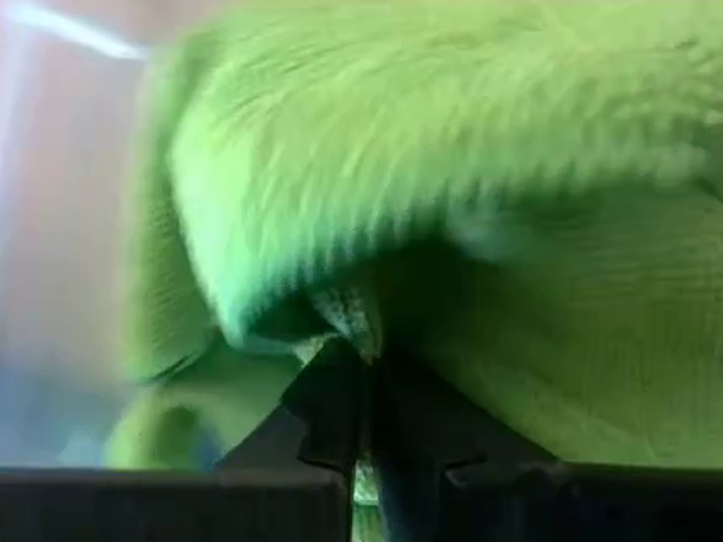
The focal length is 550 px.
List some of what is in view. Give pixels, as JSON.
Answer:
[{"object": "green towel", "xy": [342, 313]}]

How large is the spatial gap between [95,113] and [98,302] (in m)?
0.08

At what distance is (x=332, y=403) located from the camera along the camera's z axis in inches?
2.91

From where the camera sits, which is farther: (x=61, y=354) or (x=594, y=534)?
(x=61, y=354)

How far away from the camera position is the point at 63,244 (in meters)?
0.23

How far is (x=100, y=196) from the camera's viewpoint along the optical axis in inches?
9.03

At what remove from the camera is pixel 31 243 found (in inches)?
9.15

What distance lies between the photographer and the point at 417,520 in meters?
0.07

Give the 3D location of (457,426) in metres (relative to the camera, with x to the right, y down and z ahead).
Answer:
(0.012, 0.019, 0.069)

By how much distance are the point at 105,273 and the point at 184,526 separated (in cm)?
22.8

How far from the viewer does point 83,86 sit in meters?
0.22

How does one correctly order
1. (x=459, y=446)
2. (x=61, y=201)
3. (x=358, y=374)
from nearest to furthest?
1. (x=459, y=446)
2. (x=358, y=374)
3. (x=61, y=201)

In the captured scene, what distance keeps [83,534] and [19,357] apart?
256mm

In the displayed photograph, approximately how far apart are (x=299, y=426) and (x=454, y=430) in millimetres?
19

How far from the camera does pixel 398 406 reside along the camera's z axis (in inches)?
2.96

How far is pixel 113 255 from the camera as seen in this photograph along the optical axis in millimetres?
235

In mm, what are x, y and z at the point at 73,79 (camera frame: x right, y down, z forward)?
(-122, -81, 219)

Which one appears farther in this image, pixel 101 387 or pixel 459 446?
pixel 101 387
